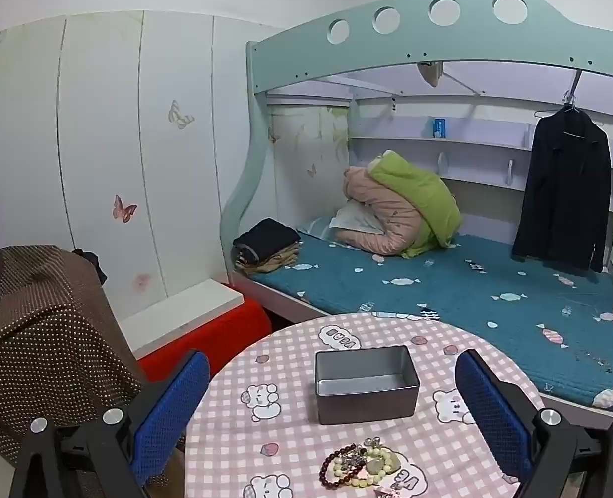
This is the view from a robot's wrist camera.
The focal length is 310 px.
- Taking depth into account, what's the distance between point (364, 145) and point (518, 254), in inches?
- roughly 51.9 inches
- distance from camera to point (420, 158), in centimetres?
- roughly 187.3 centimetres
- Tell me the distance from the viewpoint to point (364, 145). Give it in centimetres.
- roughly 215.1 centimetres
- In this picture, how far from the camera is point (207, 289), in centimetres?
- roughly 148.3 centimetres
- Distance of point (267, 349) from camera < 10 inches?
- no
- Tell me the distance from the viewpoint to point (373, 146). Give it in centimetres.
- roughly 209.8 centimetres
